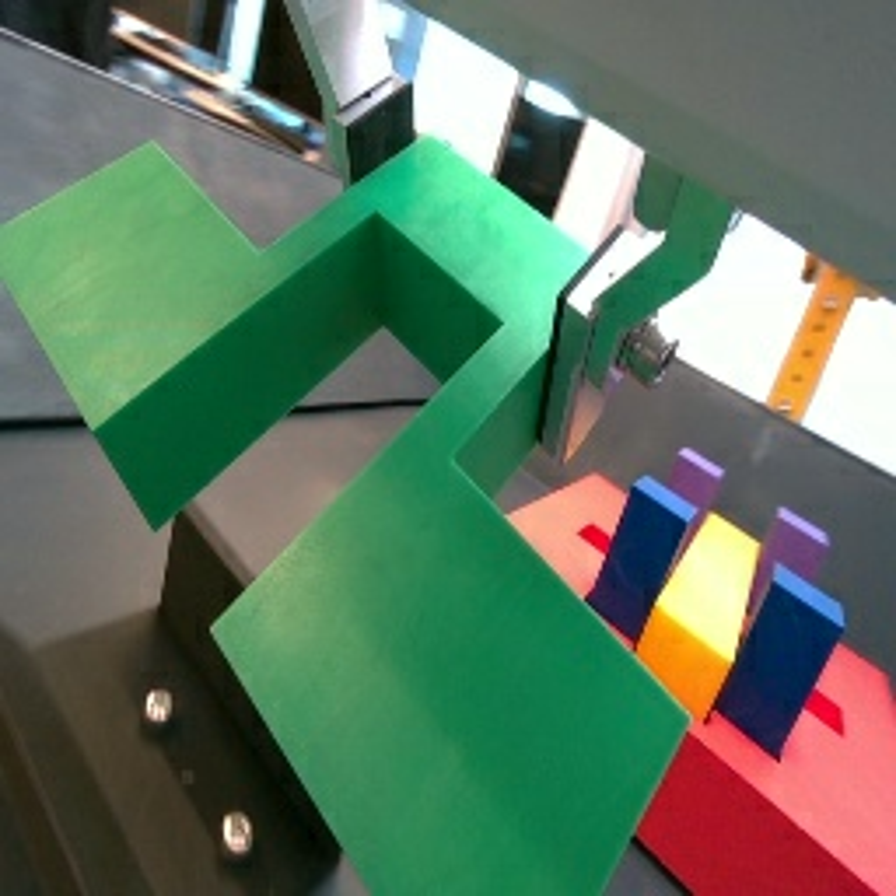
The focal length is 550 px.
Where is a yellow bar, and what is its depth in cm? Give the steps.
Location: (691, 635)
Edges: (664, 595), (739, 633)
Size in pixels = sqrt((739 - 664)**2 + (633 - 595)**2) = 84 px
Physical size ~ 3.9 cm
Distance from the camera = focal length * physical size / size in pixels = 550 * 3.9 / 84 = 25.5 cm
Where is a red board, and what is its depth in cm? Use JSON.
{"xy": [726, 817], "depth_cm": 23.3}
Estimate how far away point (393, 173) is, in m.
0.135
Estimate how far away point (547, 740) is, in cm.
7.7
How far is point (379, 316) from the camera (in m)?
0.148
